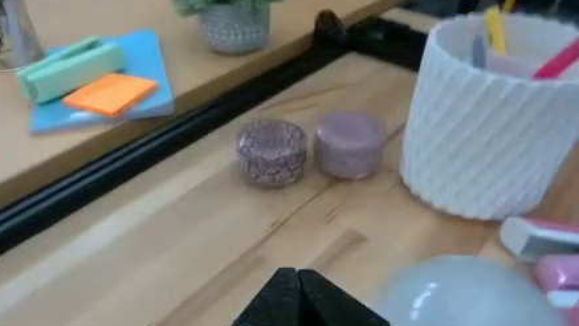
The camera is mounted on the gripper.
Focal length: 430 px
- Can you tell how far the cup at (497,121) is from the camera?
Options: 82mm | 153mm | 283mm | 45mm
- 283mm
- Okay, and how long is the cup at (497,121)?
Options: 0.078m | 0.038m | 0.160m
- 0.160m
